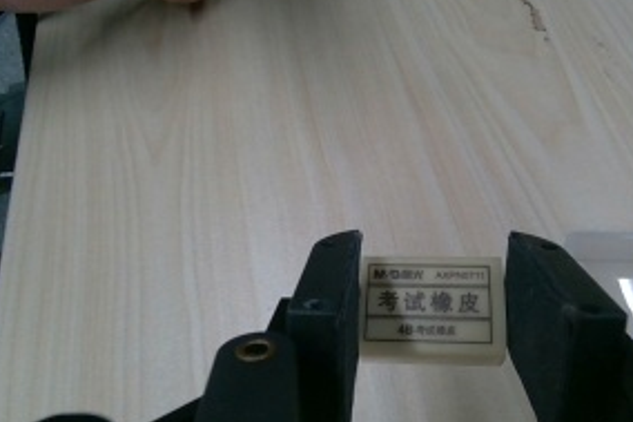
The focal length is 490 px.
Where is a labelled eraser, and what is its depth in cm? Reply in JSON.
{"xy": [433, 318], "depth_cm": 9.8}
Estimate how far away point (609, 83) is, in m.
0.222
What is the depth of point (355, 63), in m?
0.242
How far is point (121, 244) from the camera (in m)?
0.203
